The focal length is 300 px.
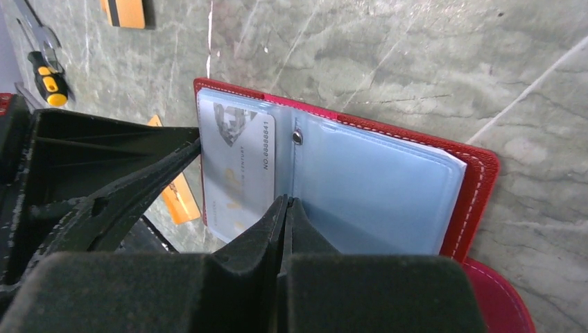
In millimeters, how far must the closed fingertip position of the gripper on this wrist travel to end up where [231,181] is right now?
40

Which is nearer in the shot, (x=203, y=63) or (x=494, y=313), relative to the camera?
(x=494, y=313)

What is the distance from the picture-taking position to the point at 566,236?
8.8 cm

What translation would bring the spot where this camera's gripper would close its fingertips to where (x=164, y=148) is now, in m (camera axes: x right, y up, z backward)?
(-0.069, 0.028, -0.017)

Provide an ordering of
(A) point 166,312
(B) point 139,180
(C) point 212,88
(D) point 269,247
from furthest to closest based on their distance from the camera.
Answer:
(C) point 212,88, (B) point 139,180, (D) point 269,247, (A) point 166,312

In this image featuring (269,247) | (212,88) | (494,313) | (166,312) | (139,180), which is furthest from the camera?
(212,88)

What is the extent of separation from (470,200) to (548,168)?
0.023m

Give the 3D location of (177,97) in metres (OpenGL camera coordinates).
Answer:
(-0.083, 0.046, -0.203)

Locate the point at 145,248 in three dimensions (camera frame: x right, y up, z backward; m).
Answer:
(-0.173, -0.093, -0.336)

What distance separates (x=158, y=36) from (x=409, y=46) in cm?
16.7

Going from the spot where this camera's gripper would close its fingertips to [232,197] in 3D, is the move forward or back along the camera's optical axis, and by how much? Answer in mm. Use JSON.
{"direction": "forward", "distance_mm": 26}

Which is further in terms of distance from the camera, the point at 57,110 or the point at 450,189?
the point at 57,110

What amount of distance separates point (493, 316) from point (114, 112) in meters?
0.318

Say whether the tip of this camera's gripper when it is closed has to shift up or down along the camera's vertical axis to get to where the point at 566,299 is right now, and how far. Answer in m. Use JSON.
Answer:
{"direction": "down", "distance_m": 0.023}

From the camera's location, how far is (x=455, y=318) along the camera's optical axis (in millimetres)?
29

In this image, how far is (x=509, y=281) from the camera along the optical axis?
0.333ft

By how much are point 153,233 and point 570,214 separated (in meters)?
0.326

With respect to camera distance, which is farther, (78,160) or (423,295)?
(78,160)

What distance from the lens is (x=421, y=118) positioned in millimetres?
105

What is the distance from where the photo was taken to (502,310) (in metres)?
0.103

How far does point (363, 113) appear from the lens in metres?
0.118

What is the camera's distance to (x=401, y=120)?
0.359 ft

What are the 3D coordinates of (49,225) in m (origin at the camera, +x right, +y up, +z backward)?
(-0.094, -0.023, -0.111)

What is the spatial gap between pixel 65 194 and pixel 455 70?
0.526 ft

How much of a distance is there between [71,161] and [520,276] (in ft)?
0.627

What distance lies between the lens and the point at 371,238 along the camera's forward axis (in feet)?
0.408

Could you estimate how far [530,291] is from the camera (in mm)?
98
